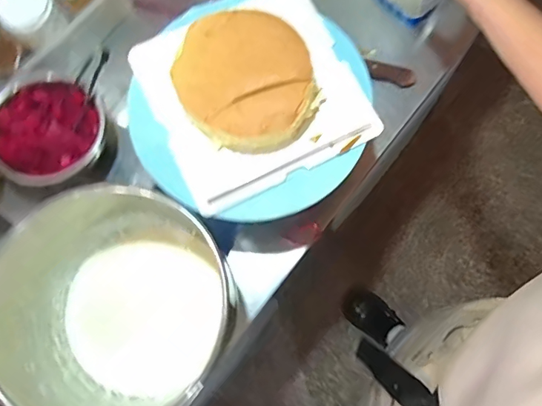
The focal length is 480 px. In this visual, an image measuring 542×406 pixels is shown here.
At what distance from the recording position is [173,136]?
58.2 cm

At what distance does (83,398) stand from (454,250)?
1163mm

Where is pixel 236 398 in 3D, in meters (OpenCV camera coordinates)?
(-0.091, 0.551, 1.358)

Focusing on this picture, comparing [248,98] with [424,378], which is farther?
[248,98]

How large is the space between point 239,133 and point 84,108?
0.274m

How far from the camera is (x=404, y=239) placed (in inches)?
56.41

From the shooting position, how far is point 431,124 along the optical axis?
151.2 cm

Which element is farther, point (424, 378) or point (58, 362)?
point (58, 362)

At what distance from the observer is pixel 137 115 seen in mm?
594

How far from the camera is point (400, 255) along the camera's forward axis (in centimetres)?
142.7

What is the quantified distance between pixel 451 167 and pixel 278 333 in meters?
0.748

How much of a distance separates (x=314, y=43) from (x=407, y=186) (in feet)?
3.083

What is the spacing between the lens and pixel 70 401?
528mm

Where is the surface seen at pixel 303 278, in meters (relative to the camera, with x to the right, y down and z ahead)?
(0.101, 0.225, 1.413)

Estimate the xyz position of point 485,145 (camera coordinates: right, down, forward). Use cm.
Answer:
(69.7, -18.7, 149.3)

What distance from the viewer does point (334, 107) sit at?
0.565 m

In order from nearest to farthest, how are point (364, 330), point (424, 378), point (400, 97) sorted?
point (424, 378) < point (400, 97) < point (364, 330)

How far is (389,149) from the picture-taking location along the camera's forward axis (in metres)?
0.704

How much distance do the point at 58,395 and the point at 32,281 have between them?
136mm

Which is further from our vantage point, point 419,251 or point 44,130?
point 419,251

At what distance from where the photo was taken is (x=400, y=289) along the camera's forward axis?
1.408m

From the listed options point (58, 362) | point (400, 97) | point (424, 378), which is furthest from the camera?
point (400, 97)

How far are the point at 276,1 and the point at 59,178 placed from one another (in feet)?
1.219
